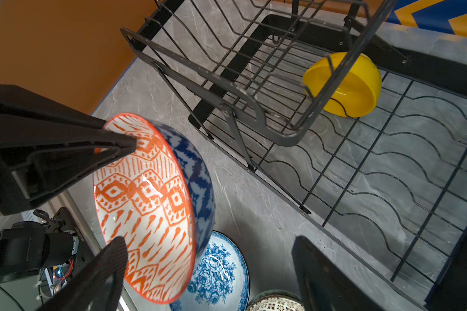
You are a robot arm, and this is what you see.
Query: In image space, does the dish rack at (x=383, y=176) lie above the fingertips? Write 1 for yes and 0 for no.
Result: 1
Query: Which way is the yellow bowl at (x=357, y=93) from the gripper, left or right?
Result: right
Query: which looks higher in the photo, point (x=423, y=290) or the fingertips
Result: the fingertips
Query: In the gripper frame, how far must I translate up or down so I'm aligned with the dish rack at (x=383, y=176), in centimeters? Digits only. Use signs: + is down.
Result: 9.3
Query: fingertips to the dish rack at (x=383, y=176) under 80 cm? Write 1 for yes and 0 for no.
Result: 1
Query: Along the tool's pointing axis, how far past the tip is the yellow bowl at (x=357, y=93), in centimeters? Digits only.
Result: 22.5
